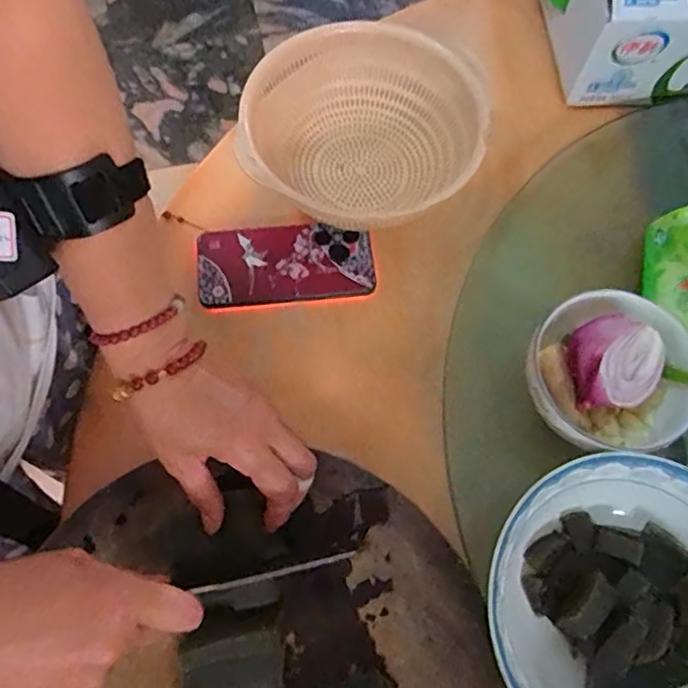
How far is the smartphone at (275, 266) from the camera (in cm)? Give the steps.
Edge pixels: (196, 271), (373, 257)
Physical span across the line of sight: about 16.8 cm
Span in pixels = sqrt((373 - 196)^2 + (271 - 257)^2) = 178 px
Focal length: about 600 px
Distance = focal length * physical span / span in pixels = 600 * 16.8 / 178 = 56.6 cm
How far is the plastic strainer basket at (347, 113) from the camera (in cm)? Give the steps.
Edge pixels: (236, 124), (488, 124)
Physical span across the line of sight: about 24.5 cm
Span in pixels = 488 - 236 = 252 px
Distance = focal length * physical span / span in pixels = 600 * 24.5 / 252 = 58.3 cm
